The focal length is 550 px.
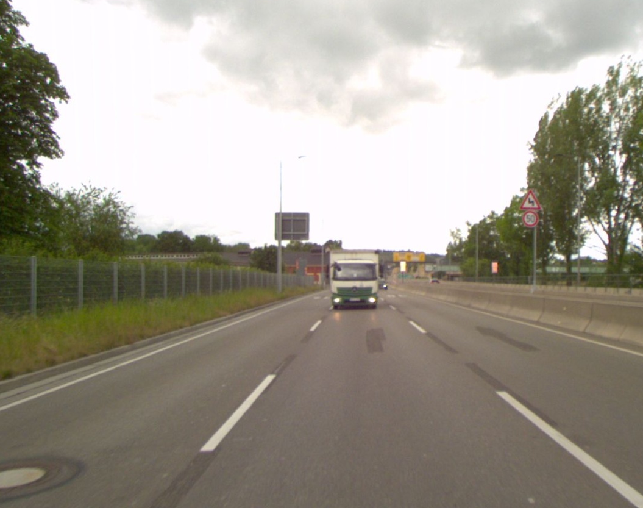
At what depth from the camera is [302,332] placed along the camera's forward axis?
17.4 meters

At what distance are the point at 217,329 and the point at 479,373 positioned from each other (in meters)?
12.2

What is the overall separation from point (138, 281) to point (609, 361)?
66.4 feet

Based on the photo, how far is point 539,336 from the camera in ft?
44.7

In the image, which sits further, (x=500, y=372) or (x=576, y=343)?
(x=576, y=343)

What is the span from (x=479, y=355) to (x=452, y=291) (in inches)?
912

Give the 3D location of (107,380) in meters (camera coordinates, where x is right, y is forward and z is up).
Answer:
(-3.70, 9.97, -2.25)

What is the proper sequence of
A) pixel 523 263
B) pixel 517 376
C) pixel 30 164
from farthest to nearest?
pixel 523 263 → pixel 30 164 → pixel 517 376

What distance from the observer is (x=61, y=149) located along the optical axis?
24.3m

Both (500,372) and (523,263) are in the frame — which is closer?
(500,372)

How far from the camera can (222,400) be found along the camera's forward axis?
7.87 m

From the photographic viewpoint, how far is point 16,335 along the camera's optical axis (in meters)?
11.0

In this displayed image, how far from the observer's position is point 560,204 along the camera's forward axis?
1911 inches

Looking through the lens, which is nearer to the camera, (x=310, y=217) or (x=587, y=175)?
(x=310, y=217)

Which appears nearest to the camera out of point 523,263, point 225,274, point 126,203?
point 225,274

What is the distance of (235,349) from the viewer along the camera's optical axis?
13.7 metres

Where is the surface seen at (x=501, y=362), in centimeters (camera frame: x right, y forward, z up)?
(339, 999, -202)

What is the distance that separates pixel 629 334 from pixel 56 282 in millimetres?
16594

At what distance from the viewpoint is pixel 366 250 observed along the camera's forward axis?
30763 millimetres

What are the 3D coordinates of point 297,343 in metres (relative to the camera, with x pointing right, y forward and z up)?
(-0.53, 14.39, -2.35)

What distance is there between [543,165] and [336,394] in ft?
156

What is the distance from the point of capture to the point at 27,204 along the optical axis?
23.4m

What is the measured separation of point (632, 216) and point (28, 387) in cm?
4638
